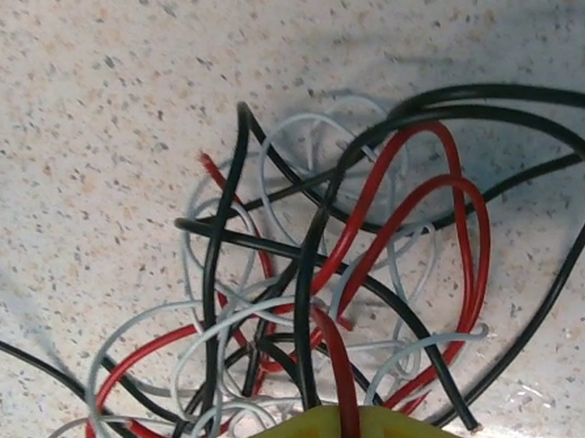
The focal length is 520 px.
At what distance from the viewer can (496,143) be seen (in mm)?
161

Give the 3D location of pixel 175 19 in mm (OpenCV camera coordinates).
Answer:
(-42, -73, 195)

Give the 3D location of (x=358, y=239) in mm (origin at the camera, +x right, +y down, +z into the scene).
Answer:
(23, 7, 178)

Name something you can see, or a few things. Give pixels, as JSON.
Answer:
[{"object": "red cable", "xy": [340, 354]}]

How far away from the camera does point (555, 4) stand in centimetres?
15.2

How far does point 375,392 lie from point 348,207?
0.213ft

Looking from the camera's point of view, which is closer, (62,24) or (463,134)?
(463,134)

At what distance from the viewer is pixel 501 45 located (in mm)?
158

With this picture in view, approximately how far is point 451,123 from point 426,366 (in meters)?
0.083

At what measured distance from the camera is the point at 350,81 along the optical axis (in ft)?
0.575

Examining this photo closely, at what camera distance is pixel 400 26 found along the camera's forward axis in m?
0.168

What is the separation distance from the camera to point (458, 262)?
0.168m

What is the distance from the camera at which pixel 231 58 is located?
18.9 centimetres

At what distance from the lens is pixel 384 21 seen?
0.170 m

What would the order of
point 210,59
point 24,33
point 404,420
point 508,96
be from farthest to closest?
1. point 24,33
2. point 210,59
3. point 508,96
4. point 404,420

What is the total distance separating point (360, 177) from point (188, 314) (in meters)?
0.086

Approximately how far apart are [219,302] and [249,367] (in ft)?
0.088

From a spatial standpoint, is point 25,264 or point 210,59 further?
point 25,264
